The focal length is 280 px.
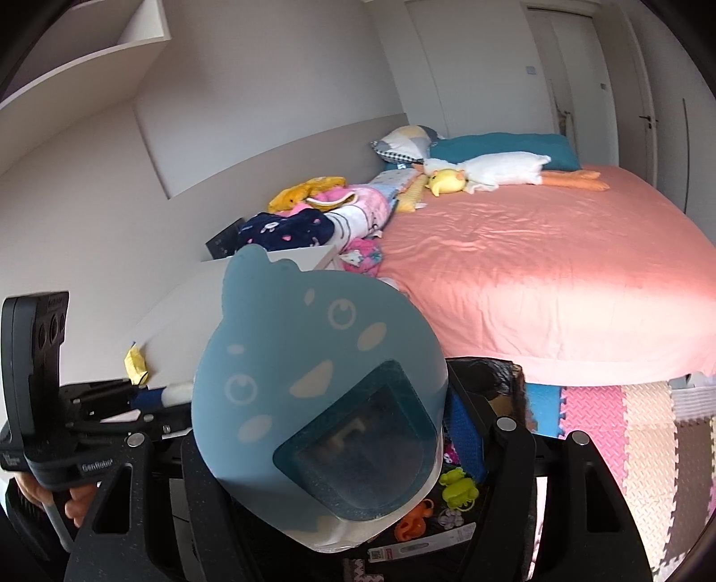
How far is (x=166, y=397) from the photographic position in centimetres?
16.0

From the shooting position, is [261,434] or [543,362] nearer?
[261,434]

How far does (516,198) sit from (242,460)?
1.394 m

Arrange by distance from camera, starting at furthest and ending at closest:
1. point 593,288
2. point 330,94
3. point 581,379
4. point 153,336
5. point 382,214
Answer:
point 330,94, point 382,214, point 581,379, point 593,288, point 153,336

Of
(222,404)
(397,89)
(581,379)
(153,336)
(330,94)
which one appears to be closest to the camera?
(222,404)

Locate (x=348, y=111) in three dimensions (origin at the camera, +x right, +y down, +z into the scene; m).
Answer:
(-0.066, -1.190, 1.427)

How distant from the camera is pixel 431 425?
8.9cm

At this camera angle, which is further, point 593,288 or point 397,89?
point 397,89

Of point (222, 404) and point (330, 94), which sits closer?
point (222, 404)

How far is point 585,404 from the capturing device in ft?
2.304

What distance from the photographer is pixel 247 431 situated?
6.2 centimetres

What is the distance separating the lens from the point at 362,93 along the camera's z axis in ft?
5.152

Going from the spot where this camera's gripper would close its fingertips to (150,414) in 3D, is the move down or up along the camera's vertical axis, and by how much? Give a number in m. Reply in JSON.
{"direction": "down", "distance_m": 0.034}

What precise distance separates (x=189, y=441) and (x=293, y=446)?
3.3 cm

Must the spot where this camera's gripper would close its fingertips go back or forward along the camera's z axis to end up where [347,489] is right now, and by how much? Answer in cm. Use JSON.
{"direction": "back", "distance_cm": 5.7}

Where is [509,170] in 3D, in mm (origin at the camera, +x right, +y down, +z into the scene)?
(803, -701, 1188)

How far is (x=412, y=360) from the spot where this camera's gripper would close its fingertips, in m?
0.049

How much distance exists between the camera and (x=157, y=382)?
1.039ft

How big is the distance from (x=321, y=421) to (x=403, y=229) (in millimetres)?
1104

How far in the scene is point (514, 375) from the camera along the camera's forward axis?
26.7 cm

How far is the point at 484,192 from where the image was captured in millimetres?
1237

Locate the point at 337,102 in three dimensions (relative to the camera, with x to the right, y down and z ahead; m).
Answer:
(-0.128, -1.175, 1.309)

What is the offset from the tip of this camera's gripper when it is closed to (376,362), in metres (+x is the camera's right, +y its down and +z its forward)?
(0.004, -0.019, -0.050)

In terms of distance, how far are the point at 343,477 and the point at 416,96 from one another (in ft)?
9.960

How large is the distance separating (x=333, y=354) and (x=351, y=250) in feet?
2.646

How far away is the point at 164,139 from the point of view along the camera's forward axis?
0.543m

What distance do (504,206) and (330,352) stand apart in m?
1.268
